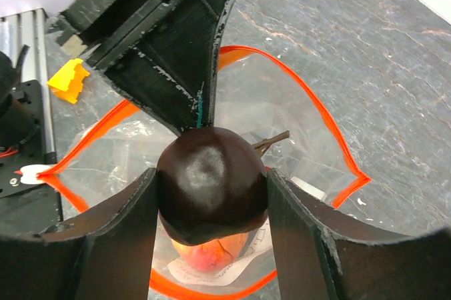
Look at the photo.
Query: If this photo were flipped upside down, would the larger dark plum at (211, 173) appear below the peach at (207, 257)?
Result: yes
Query: Sorting by position in the frame with the highest in the image listed first, which of the larger dark plum at (211, 173) or the peach at (207, 257) comes first?
Result: the larger dark plum
